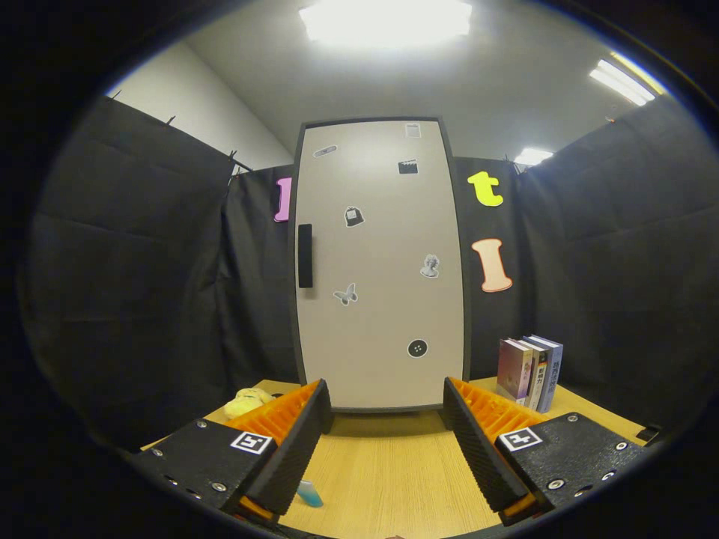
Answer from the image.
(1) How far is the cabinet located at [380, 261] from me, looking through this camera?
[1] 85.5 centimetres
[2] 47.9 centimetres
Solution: [2]
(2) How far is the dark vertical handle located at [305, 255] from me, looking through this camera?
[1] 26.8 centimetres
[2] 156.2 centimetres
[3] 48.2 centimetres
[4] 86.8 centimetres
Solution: [3]
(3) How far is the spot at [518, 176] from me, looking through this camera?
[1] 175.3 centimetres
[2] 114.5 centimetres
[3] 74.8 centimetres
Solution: [2]
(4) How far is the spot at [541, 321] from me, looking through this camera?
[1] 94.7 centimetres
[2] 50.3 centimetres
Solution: [1]
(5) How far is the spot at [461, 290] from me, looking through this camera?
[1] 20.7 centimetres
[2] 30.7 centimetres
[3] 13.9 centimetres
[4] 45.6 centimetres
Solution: [4]
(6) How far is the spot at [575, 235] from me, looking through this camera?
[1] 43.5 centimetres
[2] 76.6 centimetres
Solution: [2]
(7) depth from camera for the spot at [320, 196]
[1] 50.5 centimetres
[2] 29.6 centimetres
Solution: [1]
